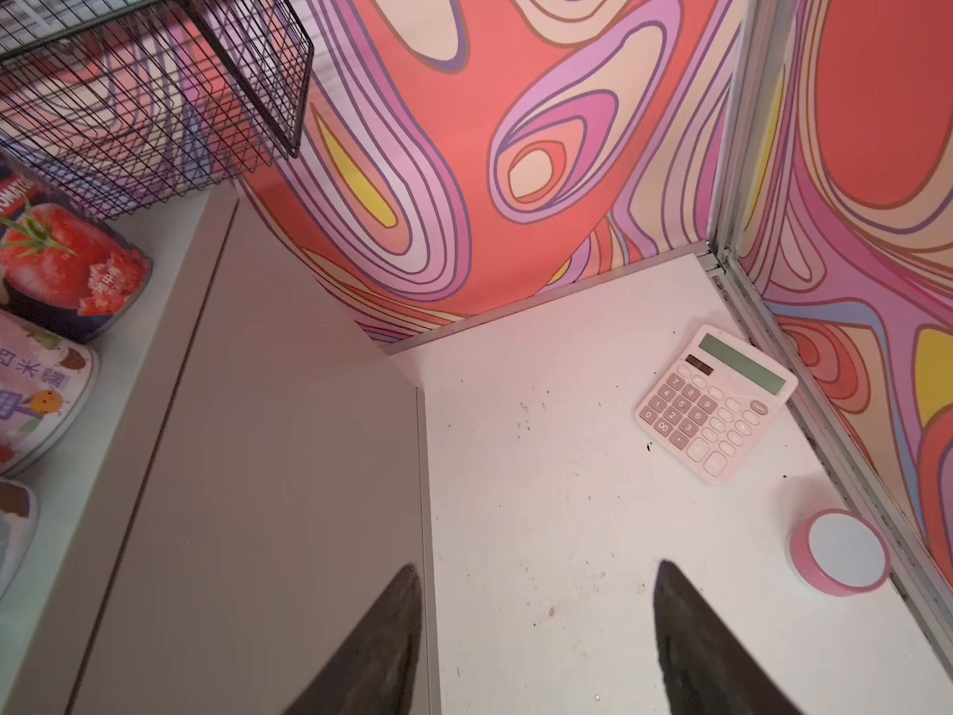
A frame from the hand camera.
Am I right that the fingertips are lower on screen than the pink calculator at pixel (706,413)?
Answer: yes
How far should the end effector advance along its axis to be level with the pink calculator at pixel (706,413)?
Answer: 32.0 cm
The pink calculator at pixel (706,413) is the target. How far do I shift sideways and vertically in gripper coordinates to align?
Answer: 20.6 cm to the right, then 17.4 cm down
